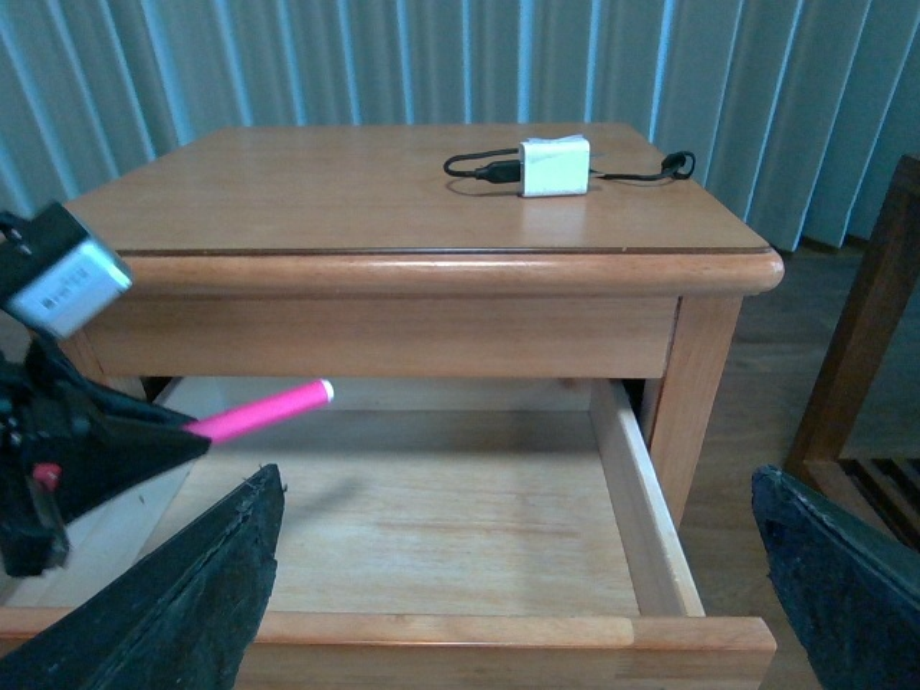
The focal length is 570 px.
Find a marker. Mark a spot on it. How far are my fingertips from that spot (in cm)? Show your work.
Where the fingertips would meet: at (505, 480), depth ≈ 10.0 cm
Marker: at (260, 411), depth ≈ 31.8 cm
Forward = object depth - fingertip depth = 31.8 - 10.0 = 21.8 cm
Right of the fingertips ≈ -11.9 cm
Down from the fingertips ≈ 1.1 cm
Straight-line distance = √(forward² + right² + down²) = √(21.8² + (-11.9)² + 1.1²) = 24.9 cm
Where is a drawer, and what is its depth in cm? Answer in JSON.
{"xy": [433, 628], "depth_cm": 23.1}
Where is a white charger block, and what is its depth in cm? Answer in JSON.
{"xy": [554, 167], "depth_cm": 39.6}
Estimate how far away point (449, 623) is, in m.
0.23
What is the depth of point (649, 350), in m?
0.35
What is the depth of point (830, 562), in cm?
7.9
